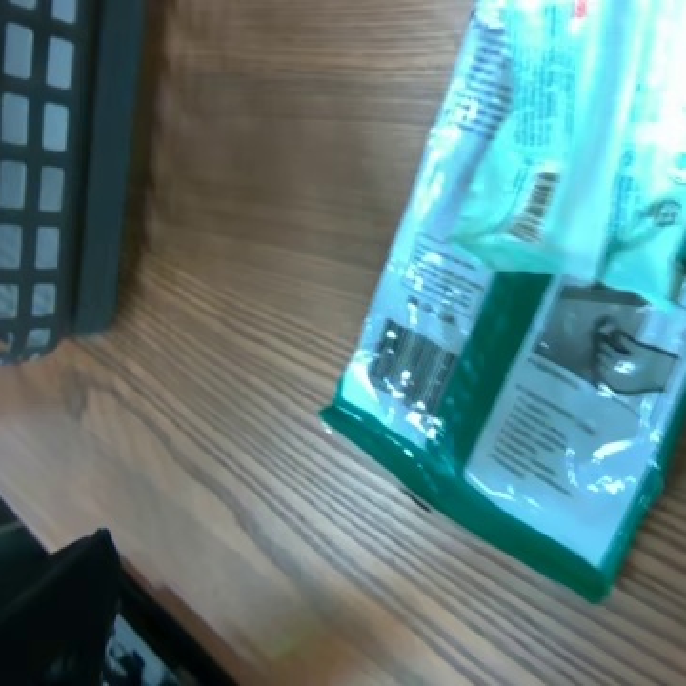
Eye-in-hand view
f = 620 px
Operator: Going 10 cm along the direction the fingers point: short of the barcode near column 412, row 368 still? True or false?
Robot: True
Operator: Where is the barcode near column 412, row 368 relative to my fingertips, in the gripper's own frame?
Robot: Left by 0.3 cm, then down by 4.3 cm, then forward by 15.2 cm
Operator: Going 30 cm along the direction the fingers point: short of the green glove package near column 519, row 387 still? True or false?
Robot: False
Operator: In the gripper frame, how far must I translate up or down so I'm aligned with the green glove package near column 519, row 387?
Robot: Down by 4.0 cm
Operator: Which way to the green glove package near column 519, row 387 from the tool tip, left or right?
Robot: Right
